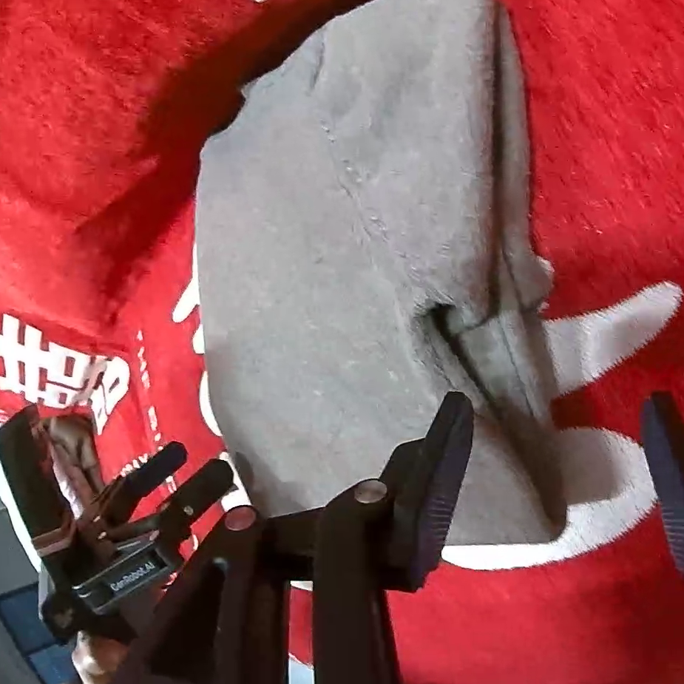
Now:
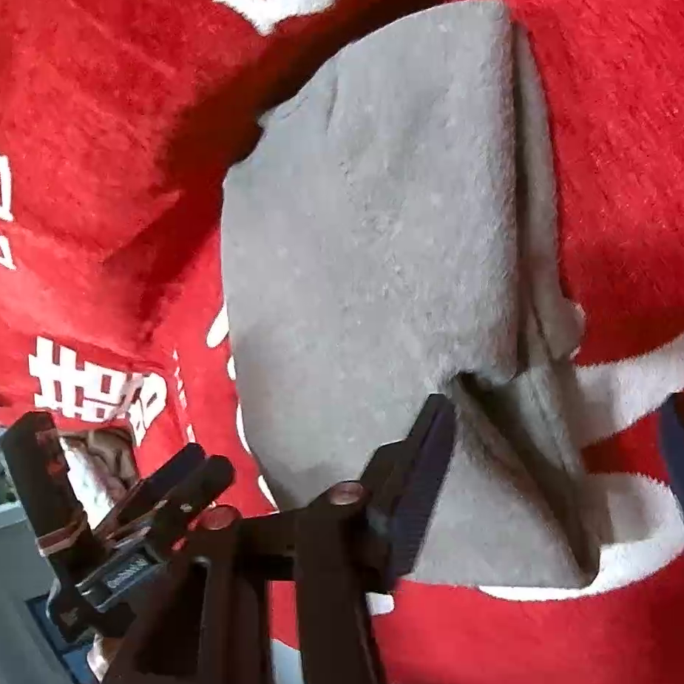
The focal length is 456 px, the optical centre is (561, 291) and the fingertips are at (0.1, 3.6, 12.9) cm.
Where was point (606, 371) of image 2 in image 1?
[574, 325]
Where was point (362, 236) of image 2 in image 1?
[340, 190]
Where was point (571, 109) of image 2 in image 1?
[546, 80]
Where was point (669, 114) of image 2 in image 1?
[638, 87]
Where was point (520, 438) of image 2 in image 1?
[489, 383]
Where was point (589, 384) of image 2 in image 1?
[558, 337]
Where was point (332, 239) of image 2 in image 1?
[310, 195]
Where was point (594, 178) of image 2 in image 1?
[564, 141]
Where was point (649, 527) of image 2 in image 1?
[617, 485]
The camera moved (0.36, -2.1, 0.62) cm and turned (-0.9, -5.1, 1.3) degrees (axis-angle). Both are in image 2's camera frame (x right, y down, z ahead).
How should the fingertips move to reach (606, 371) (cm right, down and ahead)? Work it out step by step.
Match in image 1: (574, 325)
Lens distortion: small
With the camera's turn undone = (574, 325) rotated by (0.9, 5.1, -1.3) degrees = (615, 317)
Parallax in y = 317 − 371 = -54 px
Pixels from centre = 317 − 291 = 26 px
Depth = (focal length × move down − pixels from centre × move ahead) / parallax = (456 × (-2.1) − 26 × 0.62) / (-54) = (-957.6 − 16.12) / (-54) = -973.72 / (-54) = 18.0 cm
Right of the camera = (x − centre x) × depth / focal length = (606 − 561) × 18.0 / 456 = 1.8 cm
Down from the camera = (y − centre y) × depth / focal length = (371 − 291) × 18.0 / 456 = 3.2 cm
Offset = (right, down, depth) − fingertips = (1.8, 3.2, 18.0) − (0.1, 3.6, 12.9) = (1.7, -0.4, 5.1) cm
Would closing now pinch that exact spot? no
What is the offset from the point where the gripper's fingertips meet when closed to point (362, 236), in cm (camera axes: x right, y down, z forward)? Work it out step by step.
Match in image 1: (340, 190)
Lens distortion: too large to triangulate
Estimated depth ≈ 19.6 cm
Right of the camera ≈ -9.3 cm
Down from the camera ≈ -2.5 cm
Offset = (right, down, depth) − fingertips = (-9.3, -2.5, 19.6) − (0.1, 3.6, 12.9) = (-9.4, -6.1, 6.7) cm
Would closing now pinch that exact spot? no
